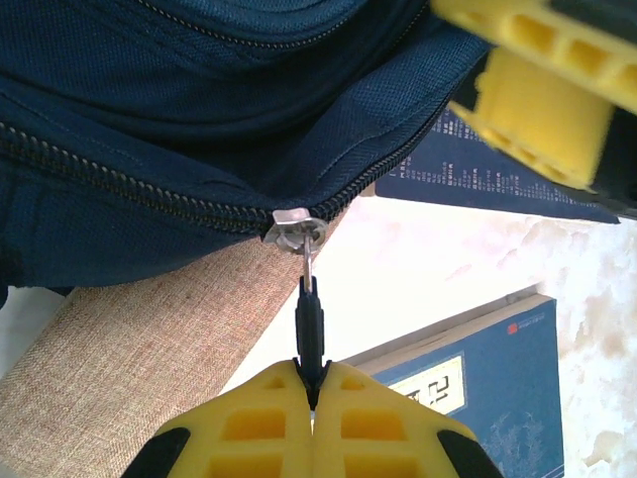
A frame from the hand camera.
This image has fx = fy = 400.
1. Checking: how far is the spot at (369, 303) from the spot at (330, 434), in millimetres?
~141 mm
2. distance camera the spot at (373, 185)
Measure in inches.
Around 7.5 in.
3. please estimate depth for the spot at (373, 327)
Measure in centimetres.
20.4 cm or so.
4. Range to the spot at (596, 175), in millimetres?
127 mm.
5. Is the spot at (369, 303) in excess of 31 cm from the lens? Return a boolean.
false
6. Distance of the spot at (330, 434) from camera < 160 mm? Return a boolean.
true
